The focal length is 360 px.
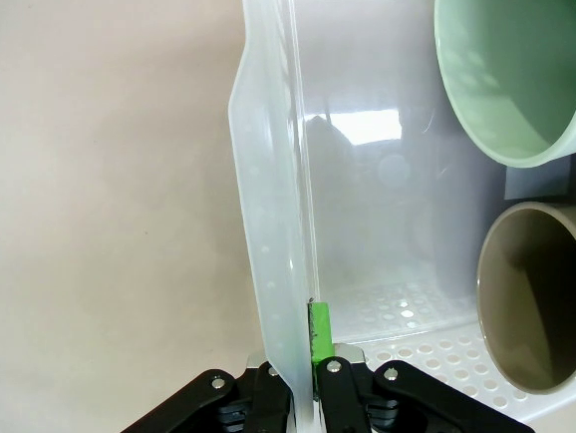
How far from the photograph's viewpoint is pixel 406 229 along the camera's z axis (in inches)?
7.20

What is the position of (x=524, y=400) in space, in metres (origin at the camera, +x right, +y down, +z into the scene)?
(0.122, 0.094, 0.140)

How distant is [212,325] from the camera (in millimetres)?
189

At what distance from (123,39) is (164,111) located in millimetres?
41

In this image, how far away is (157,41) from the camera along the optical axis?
0.466 feet

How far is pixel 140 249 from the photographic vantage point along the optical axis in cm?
17.2

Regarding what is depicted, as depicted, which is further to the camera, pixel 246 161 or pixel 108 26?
pixel 108 26

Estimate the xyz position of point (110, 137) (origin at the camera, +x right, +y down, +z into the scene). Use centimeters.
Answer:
(-8.4, -3.7, 15.3)

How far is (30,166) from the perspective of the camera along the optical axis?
0.503 feet

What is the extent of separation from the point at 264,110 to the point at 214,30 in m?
0.091

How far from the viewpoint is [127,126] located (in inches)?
6.01

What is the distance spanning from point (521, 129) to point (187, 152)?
14.8cm

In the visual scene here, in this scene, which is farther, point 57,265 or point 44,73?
point 57,265

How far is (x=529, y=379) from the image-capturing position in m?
0.135

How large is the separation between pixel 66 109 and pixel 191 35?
0.232 ft

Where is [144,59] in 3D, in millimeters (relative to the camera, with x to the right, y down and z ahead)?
(-65, -71, 144)

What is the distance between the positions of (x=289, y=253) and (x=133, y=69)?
0.118m

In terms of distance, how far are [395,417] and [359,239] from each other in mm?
99

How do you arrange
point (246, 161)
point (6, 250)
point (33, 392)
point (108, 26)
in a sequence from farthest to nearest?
1. point (33, 392)
2. point (6, 250)
3. point (108, 26)
4. point (246, 161)

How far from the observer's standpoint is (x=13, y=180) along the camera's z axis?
0.506 ft

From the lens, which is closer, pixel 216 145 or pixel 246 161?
pixel 246 161

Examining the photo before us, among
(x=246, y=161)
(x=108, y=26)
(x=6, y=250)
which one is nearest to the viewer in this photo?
(x=246, y=161)

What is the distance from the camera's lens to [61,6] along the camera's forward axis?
0.425 feet
